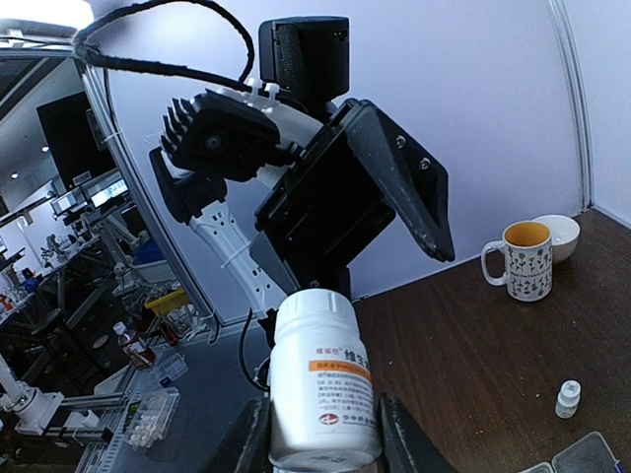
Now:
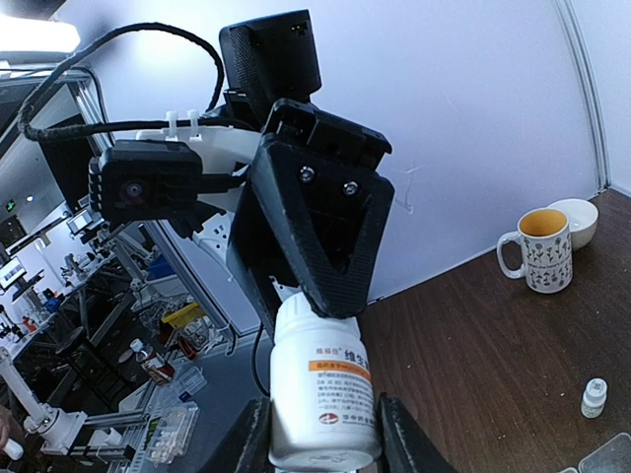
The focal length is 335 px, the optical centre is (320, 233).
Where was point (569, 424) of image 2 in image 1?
[543, 422]
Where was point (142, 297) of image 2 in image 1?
[124, 281]
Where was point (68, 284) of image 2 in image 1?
[48, 265]
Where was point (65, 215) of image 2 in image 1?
[50, 195]
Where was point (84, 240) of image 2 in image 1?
[66, 222]
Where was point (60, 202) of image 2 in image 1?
[45, 182]
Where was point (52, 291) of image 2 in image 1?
[31, 271]
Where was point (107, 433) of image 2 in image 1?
[85, 415]
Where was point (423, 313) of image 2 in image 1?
[406, 313]
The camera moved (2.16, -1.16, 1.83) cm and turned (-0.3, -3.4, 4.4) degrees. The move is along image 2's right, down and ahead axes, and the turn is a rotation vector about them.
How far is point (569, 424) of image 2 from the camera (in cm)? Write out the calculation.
Same point in image 1: (543, 422)
Lens distortion: too large to triangulate
Estimated depth ≈ 27.7 cm
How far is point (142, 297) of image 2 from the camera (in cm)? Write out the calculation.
Same point in image 1: (124, 281)
Lens distortion: too large to triangulate
Estimated depth ≈ 123.2 cm
